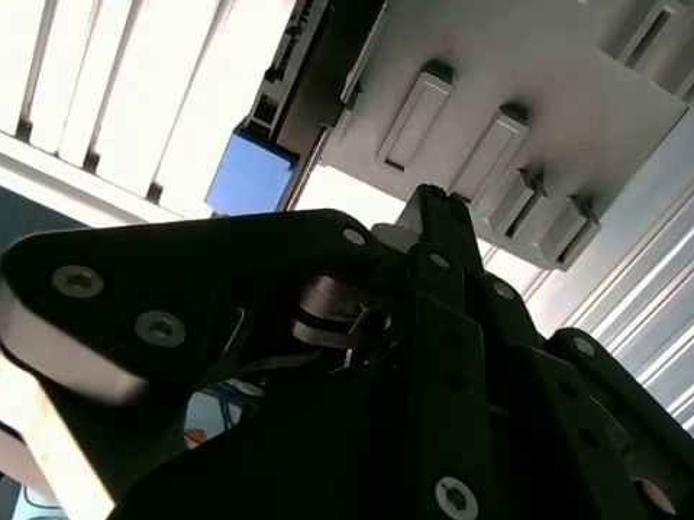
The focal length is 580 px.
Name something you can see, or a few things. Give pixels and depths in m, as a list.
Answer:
- holder plate [509,35]: 0.285 m
- disk [313,35]: 0.155 m

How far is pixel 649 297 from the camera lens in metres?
0.363

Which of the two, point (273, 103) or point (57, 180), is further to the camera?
point (57, 180)

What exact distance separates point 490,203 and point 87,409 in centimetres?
28.2

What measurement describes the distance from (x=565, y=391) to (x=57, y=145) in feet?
1.127

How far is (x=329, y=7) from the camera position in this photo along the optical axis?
0.151 meters

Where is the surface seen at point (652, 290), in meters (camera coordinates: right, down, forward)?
(0.200, 0.020, 0.360)

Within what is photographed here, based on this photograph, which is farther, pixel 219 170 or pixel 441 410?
pixel 219 170

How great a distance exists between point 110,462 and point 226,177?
0.375ft

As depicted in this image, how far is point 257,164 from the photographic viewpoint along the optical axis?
0.172 meters

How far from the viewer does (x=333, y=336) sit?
0.377 ft

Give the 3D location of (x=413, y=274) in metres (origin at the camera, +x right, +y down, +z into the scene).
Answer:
(0.013, 0.003, 0.112)

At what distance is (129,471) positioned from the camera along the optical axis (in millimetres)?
72

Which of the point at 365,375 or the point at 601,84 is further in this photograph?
the point at 601,84

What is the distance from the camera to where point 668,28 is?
25.8 cm

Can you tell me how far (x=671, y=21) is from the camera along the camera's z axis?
0.837ft

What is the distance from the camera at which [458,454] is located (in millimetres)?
70

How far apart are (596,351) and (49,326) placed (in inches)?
4.01
